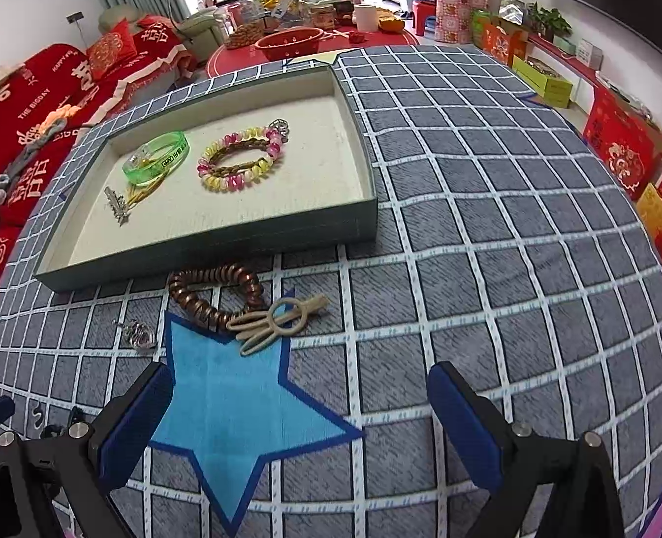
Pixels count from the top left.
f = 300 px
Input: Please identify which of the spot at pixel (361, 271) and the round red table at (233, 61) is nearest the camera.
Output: spot at pixel (361, 271)
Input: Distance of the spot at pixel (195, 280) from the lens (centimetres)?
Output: 17.7
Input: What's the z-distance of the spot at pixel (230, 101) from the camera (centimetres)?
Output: 28.1
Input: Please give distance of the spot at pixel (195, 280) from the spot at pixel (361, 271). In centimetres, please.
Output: 10.2
